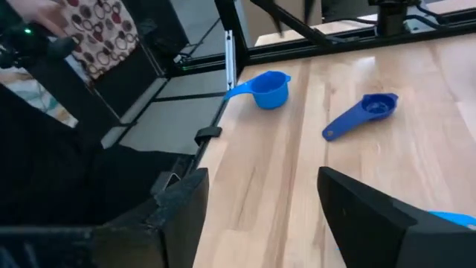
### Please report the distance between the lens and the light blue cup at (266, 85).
Approximately 523 mm.

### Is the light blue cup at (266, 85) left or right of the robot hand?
Right.

